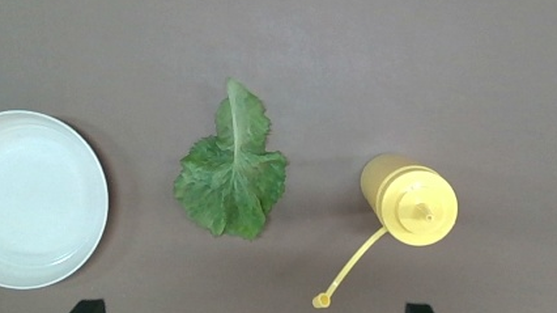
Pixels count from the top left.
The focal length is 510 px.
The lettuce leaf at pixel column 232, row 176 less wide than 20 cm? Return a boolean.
True
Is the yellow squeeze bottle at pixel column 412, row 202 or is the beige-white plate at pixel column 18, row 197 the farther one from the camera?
The beige-white plate.
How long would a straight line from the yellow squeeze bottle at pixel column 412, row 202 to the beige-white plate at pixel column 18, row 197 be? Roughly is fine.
Roughly 44 cm.
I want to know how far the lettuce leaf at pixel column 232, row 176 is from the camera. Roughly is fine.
Roughly 56 cm.
